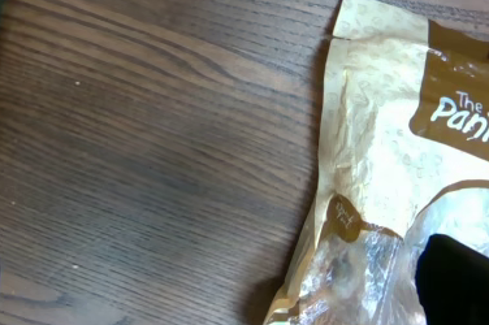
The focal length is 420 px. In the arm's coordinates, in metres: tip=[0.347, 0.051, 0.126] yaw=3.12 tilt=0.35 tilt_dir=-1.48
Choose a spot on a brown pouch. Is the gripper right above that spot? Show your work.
Brown pouch: pixel (451, 172)
Spot straight below the gripper: (201, 146)
Offset right in the picture: about 0.121 m
Offset up in the picture: about -0.006 m
Picture right, in the arm's axes = (cos(yaw), sin(yaw)) = (cos(3.12), sin(3.12)) = (-1.000, 0.022)
Picture up, in the arm's axes = (-sin(yaw), cos(yaw)) = (-0.022, -1.000)
Move = offset right * picture right + offset up * picture up = 0.121 * (-1.000, 0.022) + (-0.006) * (-0.022, -1.000) = (-0.121, 0.009) m
New position = tip + move = (0.347, 0.051) + (-0.121, 0.009) = (0.226, 0.060) m
Length of the move = sqrt((-0.121)^2 + 0.009^2) = 0.121 m
Lined up (within 0.02 m)? 0.121 >= 0.02, so no
